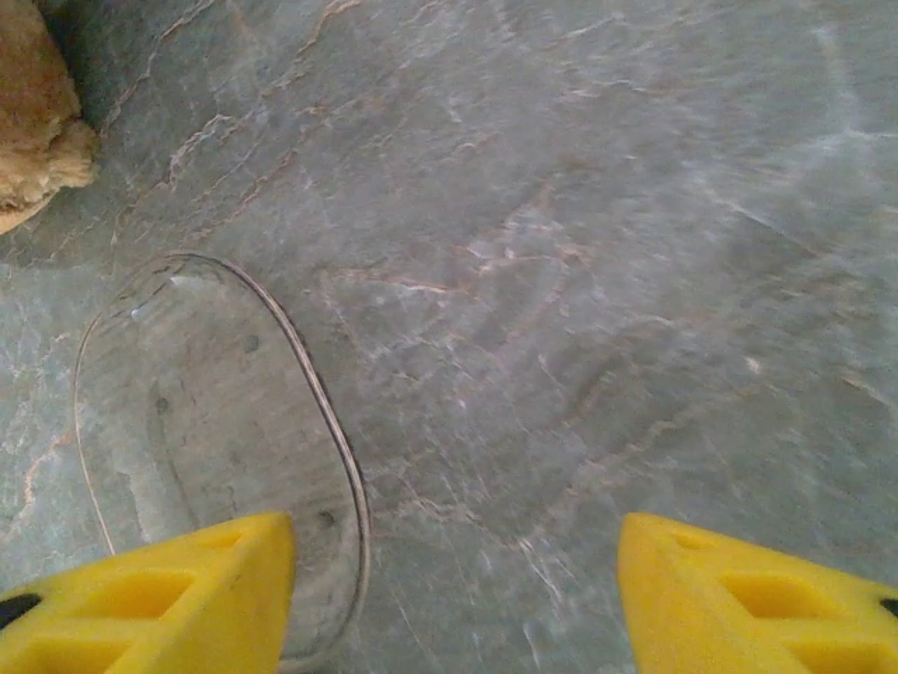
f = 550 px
> Which of the gripper's sides, right or left, faces the brown stuffed toy from the wrist camera's view?
1. right
2. left
2.
> To centre the brown stuffed toy in a zoomed-in view, which direction should the view window pan, right or left?
1. right
2. left
2.
> Would a gripper nudging the thin round rippled plastic plate near (206, 424) straight to the image's closest side edge push it left or right?
1. right
2. left
2.
> If you swept your gaze across the photo from one side edge to the other, which edge, right or left, should you start from to reach the thin round rippled plastic plate near (206, 424) as early as possible?
1. left
2. right
1.
